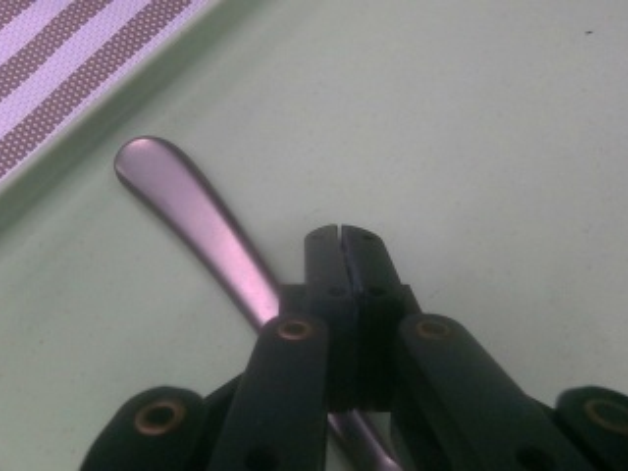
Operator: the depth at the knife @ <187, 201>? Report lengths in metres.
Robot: 0.119 m
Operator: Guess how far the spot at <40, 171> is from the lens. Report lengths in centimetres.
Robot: 11.4 cm
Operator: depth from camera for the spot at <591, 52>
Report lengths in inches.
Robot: 5.5 in
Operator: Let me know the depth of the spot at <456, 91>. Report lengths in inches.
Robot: 5.3 in
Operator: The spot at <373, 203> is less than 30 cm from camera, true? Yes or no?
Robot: Yes
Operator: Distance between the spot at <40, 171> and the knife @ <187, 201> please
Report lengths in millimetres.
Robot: 41 mm
